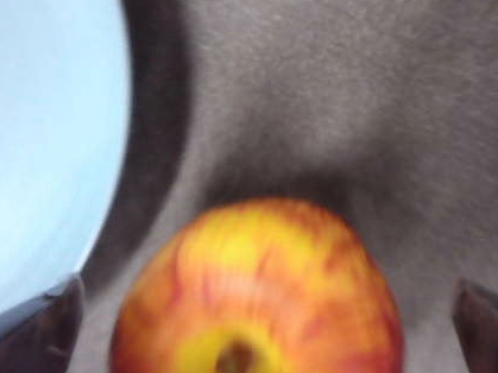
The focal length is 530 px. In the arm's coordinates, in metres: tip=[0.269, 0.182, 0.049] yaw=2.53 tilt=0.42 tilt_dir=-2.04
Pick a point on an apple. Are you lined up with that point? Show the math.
Apple: pixel (256, 322)
Going straight down, the gripper lands at: (270, 292)
Offset right in the picture: about -0.001 m
Offset up in the picture: about -0.003 m
Picture right, in the arm's axes = (cos(yaw), sin(yaw)) = (cos(2.53), sin(2.53)) = (-0.819, 0.574)
Picture up, in the arm's axes = (-sin(yaw), cos(yaw)) = (-0.574, -0.819)
Move = offset right * picture right + offset up * picture up = -0.001 * (-0.819, 0.574) + (-0.003) * (-0.574, -0.819) = (0.003, 0.002) m
New position = tip + move = (0.269, 0.182) + (0.003, 0.002) = (0.272, 0.184) m
Distance to move = sqrt(0.003^2 + 0.002^2) = 0.004 m
Lined up (within 0.02 m)? 0.004 < 0.02, so yes
